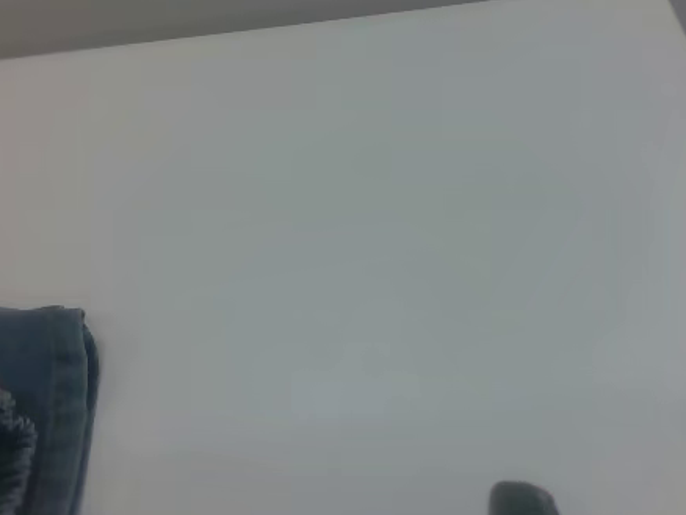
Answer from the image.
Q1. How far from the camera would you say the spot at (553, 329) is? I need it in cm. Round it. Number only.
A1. 51

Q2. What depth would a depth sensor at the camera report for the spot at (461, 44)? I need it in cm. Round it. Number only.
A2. 69

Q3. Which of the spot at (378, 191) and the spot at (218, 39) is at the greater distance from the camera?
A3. spot at (218, 39)

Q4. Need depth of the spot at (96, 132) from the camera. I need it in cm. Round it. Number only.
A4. 66

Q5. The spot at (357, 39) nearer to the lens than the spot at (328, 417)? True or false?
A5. false

